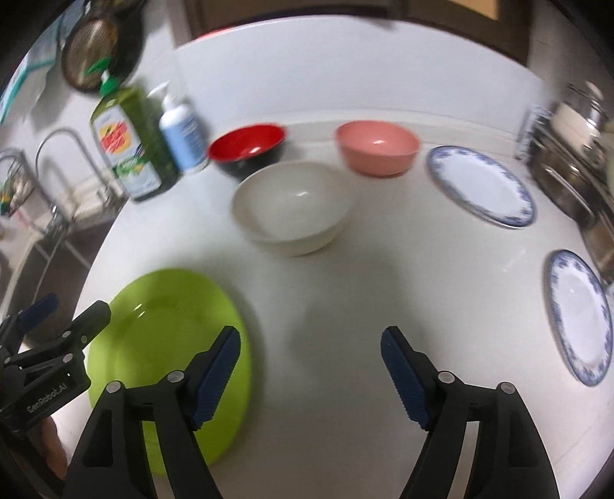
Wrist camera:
From the viewpoint of this photo, the white bowl located at (x=294, y=207) is 29 cm away.
From the lens, the surface at (x=406, y=78) is about 30 cm away.
Compared with the surface at (x=446, y=438), the surface at (x=222, y=155) is farther from the lens by 28 cm.
The surface at (x=114, y=266) is at a depth of 28 cm.
Measured from the camera, the closer of the surface at (x=195, y=162) and the green plate located at (x=169, y=326) is the green plate located at (x=169, y=326).
Measured in 3D, the distance from the green plate located at (x=169, y=326) to the surface at (x=195, y=162) is 30 cm.
In this image, the depth of the surface at (x=207, y=199) is roughly 33 cm.
